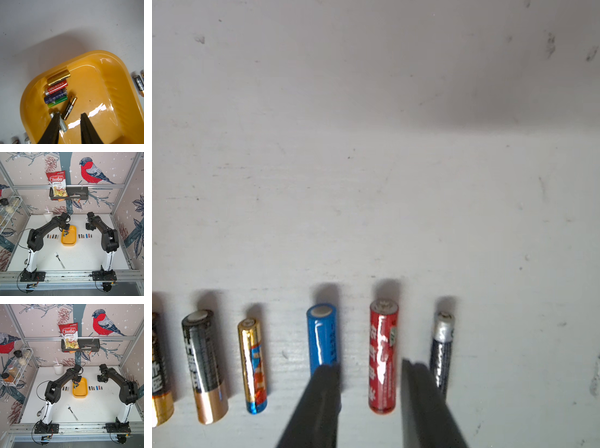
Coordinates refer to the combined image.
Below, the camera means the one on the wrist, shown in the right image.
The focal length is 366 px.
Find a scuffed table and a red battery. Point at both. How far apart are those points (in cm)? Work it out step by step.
Scuffed table: pixel (522, 133), depth: about 15.9 cm
Red battery: pixel (382, 336), depth: about 16.1 cm
Offset in the image plane: about 10.3 cm
Depth offset = 16.1 - 15.9 = 0.2 cm
Straight-line distance = sqrt(offset in the image plane^2 + depth offset^2) = sqrt(10.3^2 + 0.2^2) = 10.3 cm
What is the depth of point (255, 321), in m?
0.173
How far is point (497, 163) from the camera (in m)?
0.162
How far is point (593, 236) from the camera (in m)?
0.165
